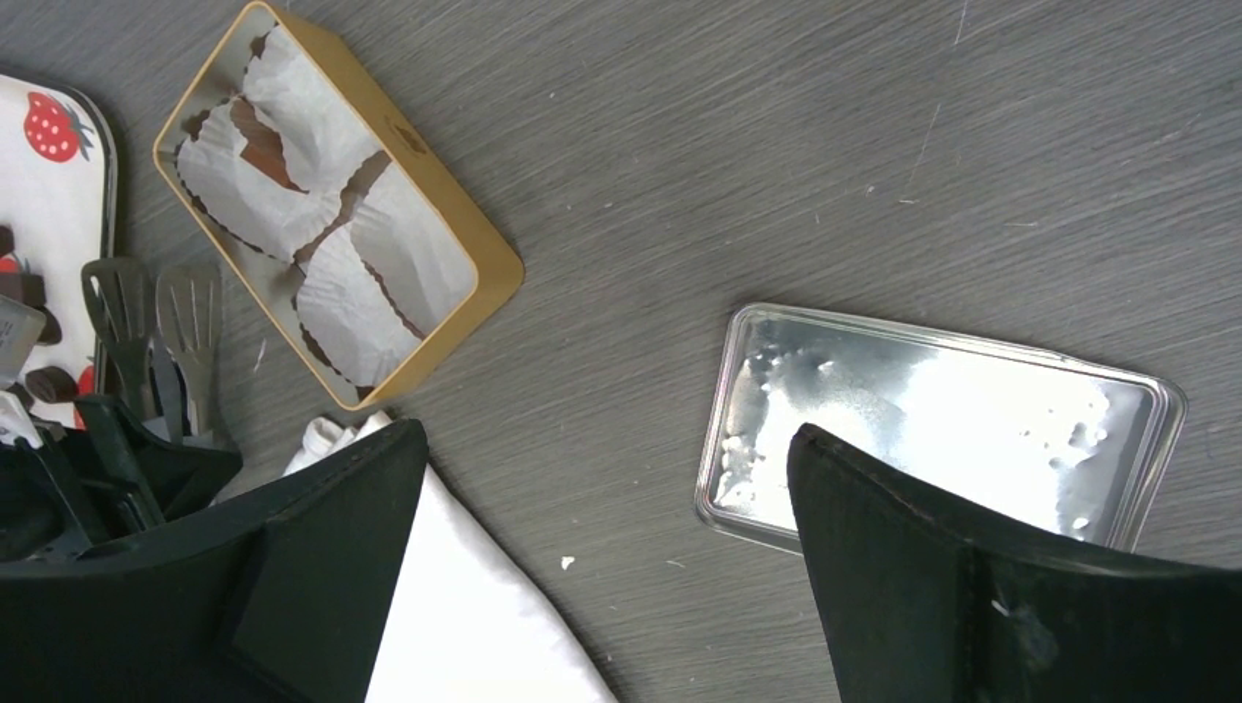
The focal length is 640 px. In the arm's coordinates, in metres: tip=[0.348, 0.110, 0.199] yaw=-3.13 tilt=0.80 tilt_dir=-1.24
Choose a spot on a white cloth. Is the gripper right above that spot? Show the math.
White cloth: at (481, 645)
Spot straight below the gripper: (718, 353)
Error right in the image ≈ -0.133 m
Error up in the image ≈ -0.176 m
Image right, in the arm's axes = (cos(yaw), sin(yaw)) = (cos(-3.13), sin(-3.13)) = (-1.000, -0.012)
Image up, in the arm's axes = (-sin(yaw), cos(yaw)) = (0.012, -1.000)
Move = error right × image right + error up × image up = -0.133 × (-1.000, -0.012) + (-0.176) × (0.012, -1.000) = (0.131, 0.178) m
Goal = tip + move = (0.348, 0.110) + (0.131, 0.178) = (0.479, 0.288) m
Distance to move = √(0.131² + 0.178²) = 0.221 m
Lined up (within 0.02 m)? 0.221 ≥ 0.02, so no
